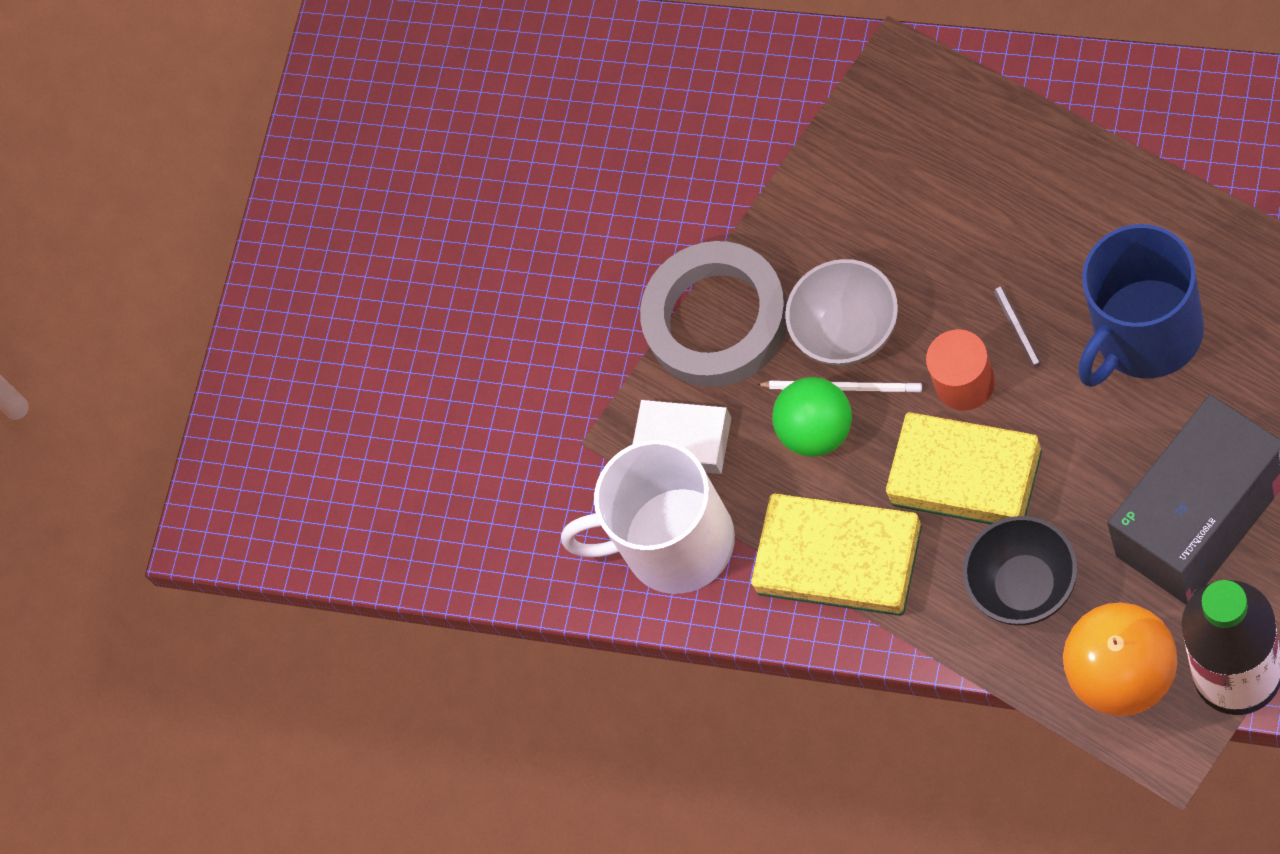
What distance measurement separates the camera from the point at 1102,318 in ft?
7.965

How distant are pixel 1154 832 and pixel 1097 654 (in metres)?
0.943

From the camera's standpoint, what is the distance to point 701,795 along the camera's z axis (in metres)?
3.368

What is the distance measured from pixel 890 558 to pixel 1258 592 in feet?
0.967

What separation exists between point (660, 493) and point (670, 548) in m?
0.122

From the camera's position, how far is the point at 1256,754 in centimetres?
325.9

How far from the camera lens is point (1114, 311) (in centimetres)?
252.5

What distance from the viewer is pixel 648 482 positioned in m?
2.525

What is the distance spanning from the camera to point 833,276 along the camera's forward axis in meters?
2.568

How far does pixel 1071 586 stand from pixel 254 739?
4.312 ft

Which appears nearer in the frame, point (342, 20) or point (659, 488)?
point (659, 488)

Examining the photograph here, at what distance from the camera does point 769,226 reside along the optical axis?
8.596 ft

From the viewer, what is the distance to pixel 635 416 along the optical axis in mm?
2585

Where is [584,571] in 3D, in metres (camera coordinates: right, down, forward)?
(-0.043, 0.111, 2.547)

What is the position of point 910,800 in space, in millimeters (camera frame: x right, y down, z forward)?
(270, 373, 3318)

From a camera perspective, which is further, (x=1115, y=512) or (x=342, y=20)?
(x=342, y=20)

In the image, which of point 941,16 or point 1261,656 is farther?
point 941,16
